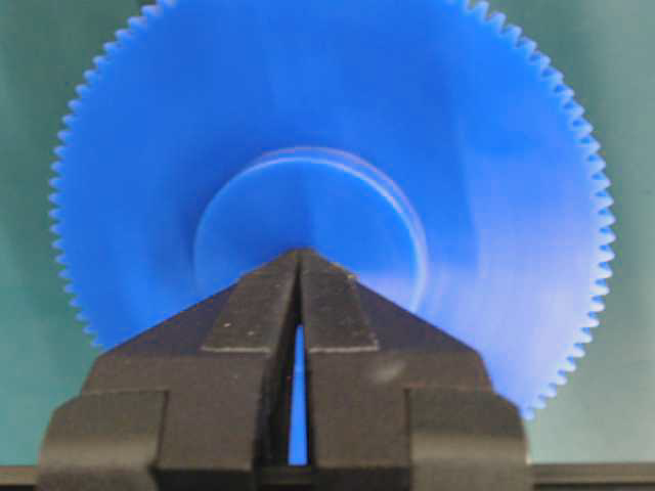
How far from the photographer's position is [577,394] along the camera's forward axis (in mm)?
265

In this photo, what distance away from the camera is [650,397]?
260 millimetres

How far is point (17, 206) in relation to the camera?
0.961 feet

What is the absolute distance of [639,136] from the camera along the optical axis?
24.4 centimetres

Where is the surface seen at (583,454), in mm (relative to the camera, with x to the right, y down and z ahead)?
(112, 89, 271)

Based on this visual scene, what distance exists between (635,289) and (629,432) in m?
0.06

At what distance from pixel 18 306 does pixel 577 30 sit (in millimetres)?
266

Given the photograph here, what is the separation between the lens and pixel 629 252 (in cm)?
25.1

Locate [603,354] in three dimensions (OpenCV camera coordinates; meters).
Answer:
(0.116, 0.045, 0.260)

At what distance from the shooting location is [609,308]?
0.840 feet

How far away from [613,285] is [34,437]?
0.27 m

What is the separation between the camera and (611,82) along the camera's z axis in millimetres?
241

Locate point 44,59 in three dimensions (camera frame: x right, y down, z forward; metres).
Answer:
(-0.115, -0.077, 0.276)

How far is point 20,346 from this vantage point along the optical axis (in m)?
0.31

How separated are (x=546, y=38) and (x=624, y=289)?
0.10m

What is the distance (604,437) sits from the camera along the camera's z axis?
26.7 centimetres

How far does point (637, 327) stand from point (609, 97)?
9.0cm
